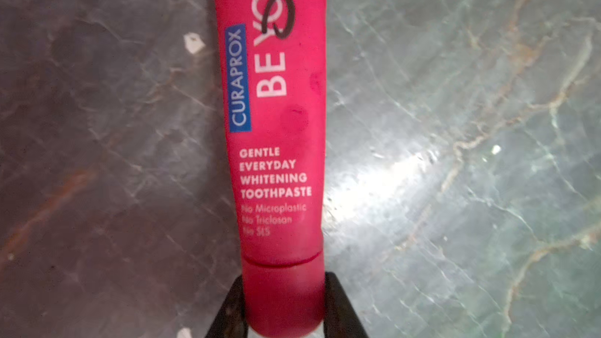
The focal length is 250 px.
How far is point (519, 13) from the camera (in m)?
0.106
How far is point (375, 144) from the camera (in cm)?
10.7
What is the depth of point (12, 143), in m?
0.094
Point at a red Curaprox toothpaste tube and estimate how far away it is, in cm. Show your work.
Position in the image: (275, 118)
Endpoints: (225, 133), (325, 133)
Span in the image = 325 - 225 = 100 px
Real span ~ 3.3 cm
Distance = focal length * real span / span in the image = 250 * 3.3 / 100 = 8.2 cm
